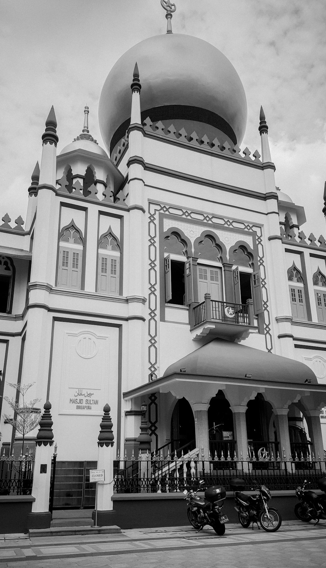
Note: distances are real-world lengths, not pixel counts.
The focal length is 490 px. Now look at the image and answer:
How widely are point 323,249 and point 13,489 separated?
13618 mm

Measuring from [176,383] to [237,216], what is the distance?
761 cm

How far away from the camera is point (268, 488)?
11.1 metres

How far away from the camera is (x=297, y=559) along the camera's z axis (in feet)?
21.2

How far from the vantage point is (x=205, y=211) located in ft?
54.2

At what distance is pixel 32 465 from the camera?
33.0 ft

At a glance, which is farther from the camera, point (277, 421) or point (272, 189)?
point (272, 189)

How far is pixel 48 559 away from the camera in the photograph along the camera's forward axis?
653cm

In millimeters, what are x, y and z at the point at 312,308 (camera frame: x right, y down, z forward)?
(5262, 855, 17136)

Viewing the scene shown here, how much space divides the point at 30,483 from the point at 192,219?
9700mm

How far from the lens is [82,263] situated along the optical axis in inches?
562

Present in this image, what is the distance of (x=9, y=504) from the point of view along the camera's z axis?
8746mm

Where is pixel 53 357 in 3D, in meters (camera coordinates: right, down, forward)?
(-2.89, 1.94, 12.82)

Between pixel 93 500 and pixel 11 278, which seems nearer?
pixel 93 500

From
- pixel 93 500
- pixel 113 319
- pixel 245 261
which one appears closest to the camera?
pixel 93 500

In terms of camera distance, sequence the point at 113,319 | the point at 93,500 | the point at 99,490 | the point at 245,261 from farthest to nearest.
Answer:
1. the point at 245,261
2. the point at 113,319
3. the point at 93,500
4. the point at 99,490

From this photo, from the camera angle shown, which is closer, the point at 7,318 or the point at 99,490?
the point at 99,490

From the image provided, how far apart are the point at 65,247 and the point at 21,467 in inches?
258

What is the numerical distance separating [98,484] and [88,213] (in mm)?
8181

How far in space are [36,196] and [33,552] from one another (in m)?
13.2

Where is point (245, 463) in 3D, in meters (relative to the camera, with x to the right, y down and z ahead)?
(2.04, 4.45, 12.04)

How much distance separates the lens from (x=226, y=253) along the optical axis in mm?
16282

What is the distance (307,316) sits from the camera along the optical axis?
16979 mm
